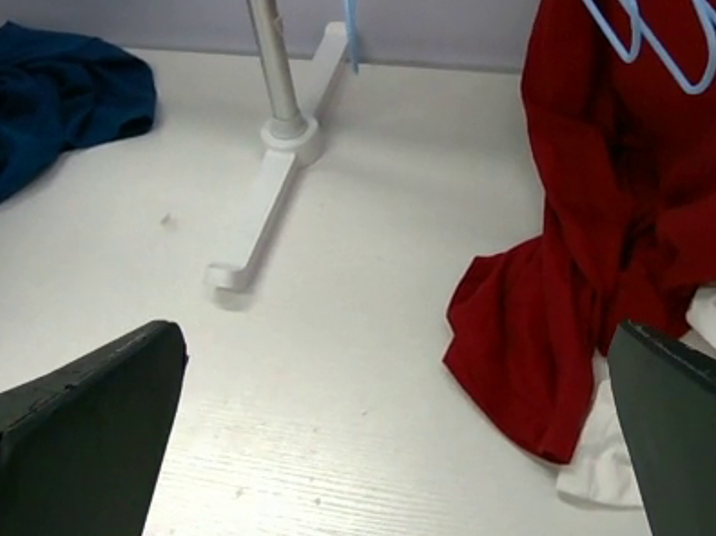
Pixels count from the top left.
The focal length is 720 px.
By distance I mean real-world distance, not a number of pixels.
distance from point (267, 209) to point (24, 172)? roughly 10 inches
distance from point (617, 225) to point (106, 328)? roughly 16 inches
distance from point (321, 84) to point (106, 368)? roughly 25 inches
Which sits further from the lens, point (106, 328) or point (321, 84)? point (321, 84)
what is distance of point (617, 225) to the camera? roughly 21 inches
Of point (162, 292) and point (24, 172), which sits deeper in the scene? point (24, 172)
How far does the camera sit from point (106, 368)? roughly 5 inches
